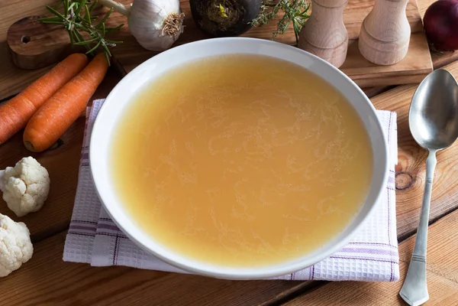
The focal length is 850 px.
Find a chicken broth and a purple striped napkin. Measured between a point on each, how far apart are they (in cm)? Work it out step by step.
Chicken broth: at (242, 160), depth ~ 71.7 cm
Purple striped napkin: at (336, 267), depth ~ 69.3 cm
Gap across the image ~ 11.5 cm
Depth gap = 71.7 - 69.3 = 2.4 cm
Distance = sqrt(gap across the image**2 + depth gap**2) = sqrt(11.5**2 + 2.4**2) = 11.7 cm
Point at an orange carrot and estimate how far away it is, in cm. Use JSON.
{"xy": [64, 106], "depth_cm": 79.9}
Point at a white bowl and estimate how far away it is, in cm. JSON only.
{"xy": [217, 49], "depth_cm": 77.8}
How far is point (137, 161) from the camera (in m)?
0.71
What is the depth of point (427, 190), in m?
0.74
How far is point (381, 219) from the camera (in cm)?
72.1
